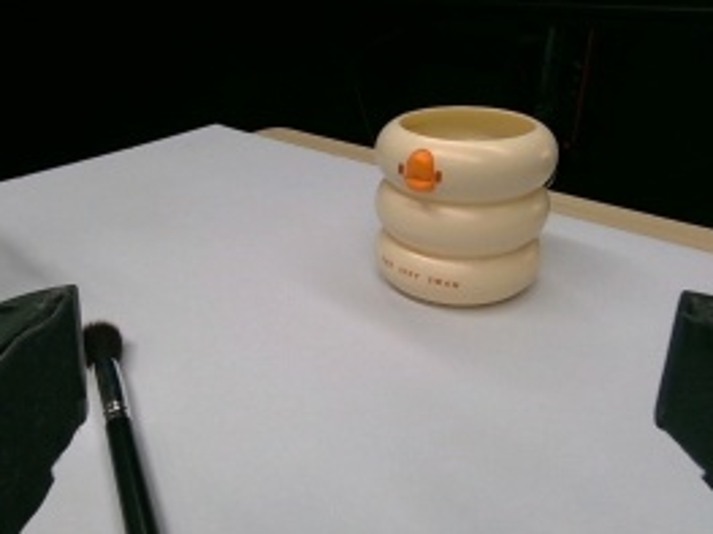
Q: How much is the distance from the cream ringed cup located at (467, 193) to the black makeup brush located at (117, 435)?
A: 0.207 meters
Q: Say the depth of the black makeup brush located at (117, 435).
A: 0.246 meters
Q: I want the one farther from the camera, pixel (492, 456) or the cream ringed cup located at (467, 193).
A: the cream ringed cup located at (467, 193)
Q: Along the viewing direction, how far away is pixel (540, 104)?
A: 1.776 meters
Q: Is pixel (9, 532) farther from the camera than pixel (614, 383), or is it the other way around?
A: pixel (614, 383)
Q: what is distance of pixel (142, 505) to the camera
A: 0.216 meters
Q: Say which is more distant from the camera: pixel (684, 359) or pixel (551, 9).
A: pixel (551, 9)
